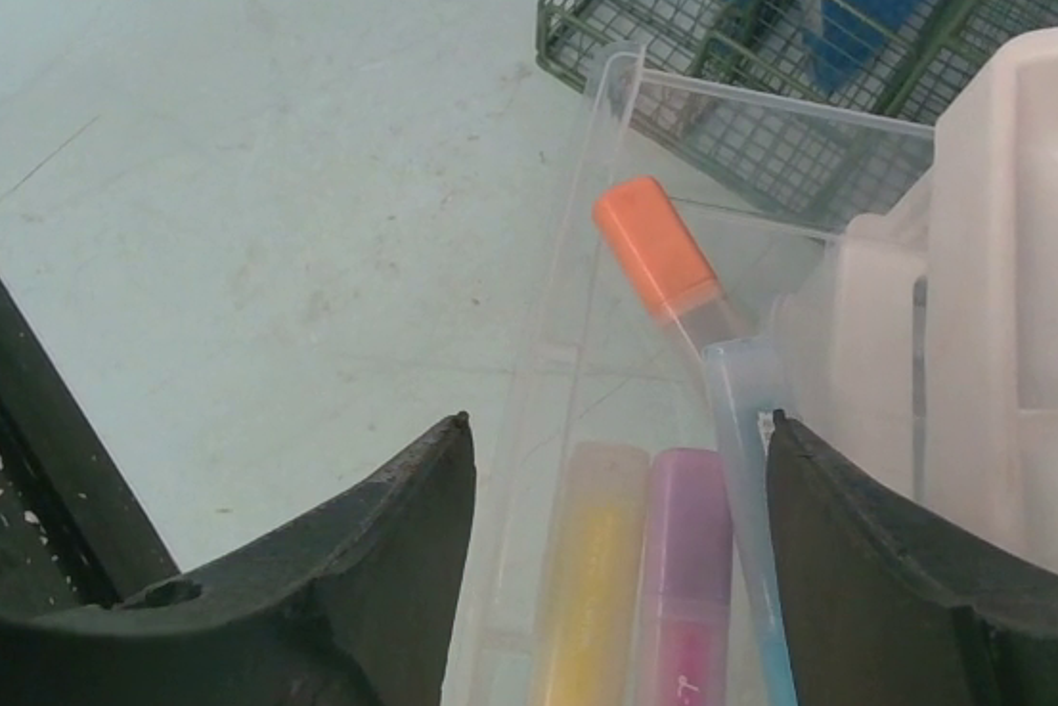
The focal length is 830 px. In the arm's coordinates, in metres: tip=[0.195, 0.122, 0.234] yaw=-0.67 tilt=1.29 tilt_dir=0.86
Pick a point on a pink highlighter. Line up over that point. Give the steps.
Pink highlighter: at (685, 530)
Going straight down, the gripper lands at: (575, 511)
Gap right in the picture ≈ 0.029 m
Gap up in the picture ≈ -0.005 m
Picture right, in the arm's axes = (cos(yaw), sin(yaw)) = (cos(-0.67), sin(-0.67)) = (0.784, -0.621)
Picture up, in the arm's axes = (-sin(yaw), cos(yaw)) = (0.621, 0.784)
Move = gap right · picture right + gap up · picture up = 0.029 · (0.784, -0.621) + (-0.005) · (0.621, 0.784) = (0.020, -0.022) m
Target = tip + move = (0.195, 0.122) + (0.020, -0.022) = (0.215, 0.100) m
Distance to move = √(0.020² + (-0.022)²) = 0.030 m
Lined up to begin with (within 0.02 m)? 0.030 ≥ 0.02, so no
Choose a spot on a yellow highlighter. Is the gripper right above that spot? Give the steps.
Yellow highlighter: at (595, 544)
Going straight down, the gripper lands at: (575, 511)
Gap right in the picture ≈ 0.006 m
Gap up in the picture ≈ -0.009 m
Picture right, in the arm's axes = (cos(yaw), sin(yaw)) = (cos(-0.67), sin(-0.67)) = (0.784, -0.621)
Picture up, in the arm's axes = (-sin(yaw), cos(yaw)) = (0.621, 0.784)
Move = gap right · picture right + gap up · picture up = 0.006 · (0.784, -0.621) + (-0.009) · (0.621, 0.784) = (-0.001, -0.011) m
Target = tip + move = (0.195, 0.122) + (-0.001, -0.011) = (0.194, 0.111) m
Distance to move = √((-0.001)² + (-0.011)²) = 0.011 m
Lined up (within 0.02 m)? 0.011 < 0.02, so yes
